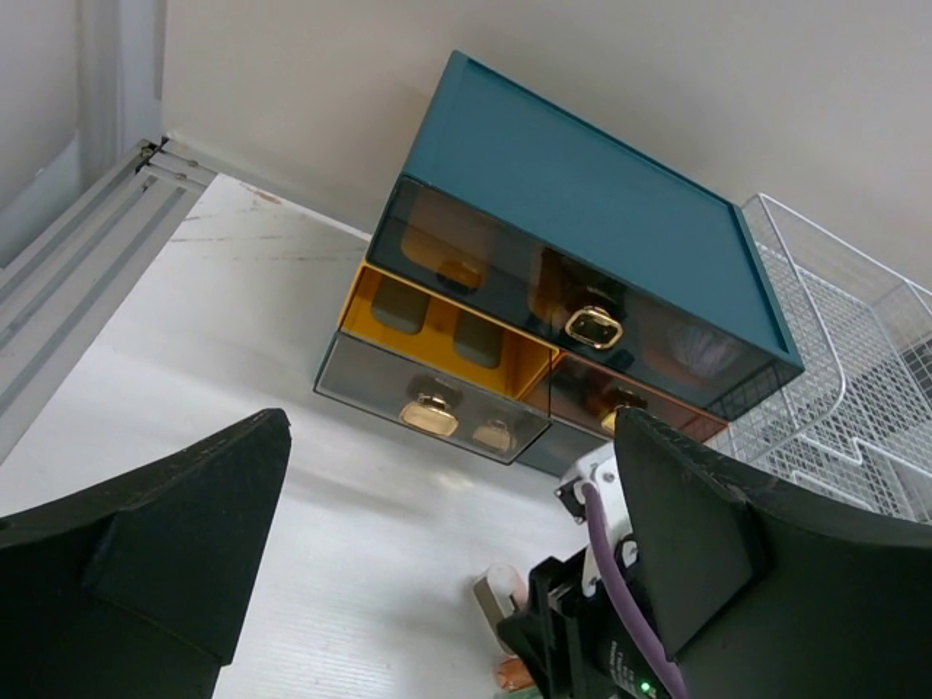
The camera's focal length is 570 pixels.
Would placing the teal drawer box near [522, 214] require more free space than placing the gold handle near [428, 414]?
Yes.
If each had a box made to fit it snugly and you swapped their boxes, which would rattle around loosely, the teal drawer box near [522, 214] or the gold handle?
The gold handle.
